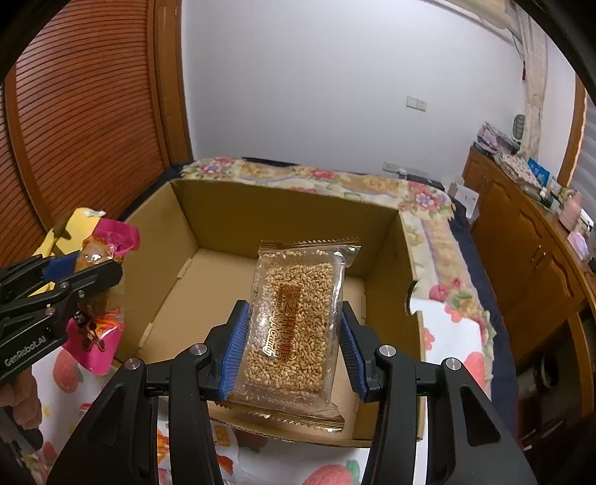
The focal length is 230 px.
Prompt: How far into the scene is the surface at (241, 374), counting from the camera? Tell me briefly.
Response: About 9.6 cm from the camera.

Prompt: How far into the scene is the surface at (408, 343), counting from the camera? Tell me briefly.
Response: Looks like 14.4 cm.

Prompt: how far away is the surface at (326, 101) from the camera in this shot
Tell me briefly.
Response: About 149.6 cm.

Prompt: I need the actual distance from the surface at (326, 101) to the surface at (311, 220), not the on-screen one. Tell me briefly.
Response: Looks like 165.0 cm.

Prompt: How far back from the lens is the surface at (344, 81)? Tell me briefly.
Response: Estimated at 135.3 cm.

